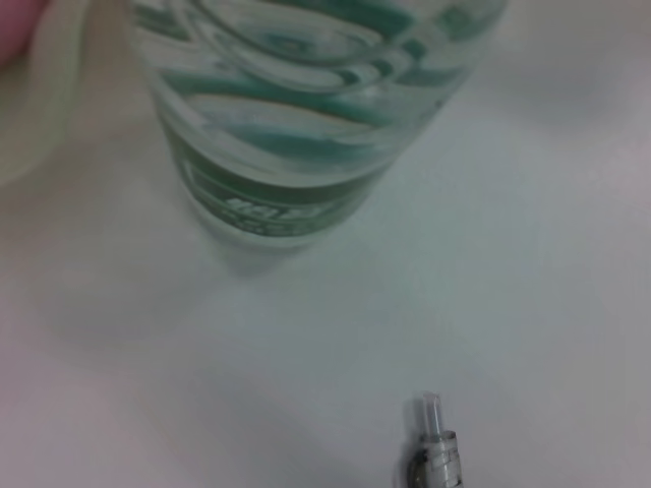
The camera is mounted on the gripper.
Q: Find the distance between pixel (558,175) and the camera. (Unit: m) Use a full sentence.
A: The camera is separated from pixel (558,175) by 0.214 m.
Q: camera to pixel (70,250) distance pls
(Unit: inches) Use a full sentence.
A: From the viewpoint of this photo, pixel (70,250) is 7.5 in away.
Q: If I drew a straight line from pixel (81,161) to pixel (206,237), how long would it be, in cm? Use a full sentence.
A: The direct distance between pixel (81,161) and pixel (206,237) works out to 4.6 cm.
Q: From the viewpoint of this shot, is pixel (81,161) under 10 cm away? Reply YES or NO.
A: NO
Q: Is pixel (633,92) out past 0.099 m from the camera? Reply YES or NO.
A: YES
